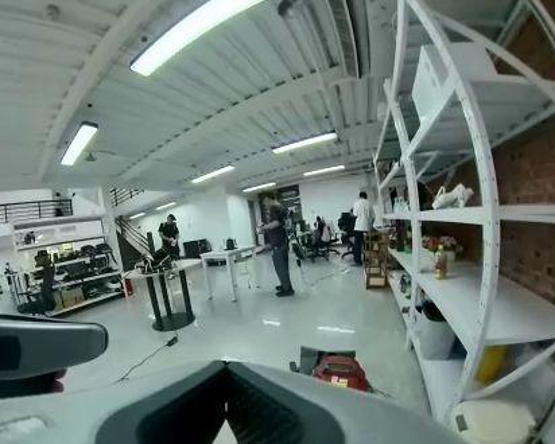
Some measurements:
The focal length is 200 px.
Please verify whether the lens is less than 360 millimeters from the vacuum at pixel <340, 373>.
No
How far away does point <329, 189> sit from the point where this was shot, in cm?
559.0
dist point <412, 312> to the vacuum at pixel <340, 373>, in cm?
100.7
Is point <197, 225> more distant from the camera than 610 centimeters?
No
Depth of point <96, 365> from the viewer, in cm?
108.4
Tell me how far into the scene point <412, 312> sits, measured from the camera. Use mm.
1341
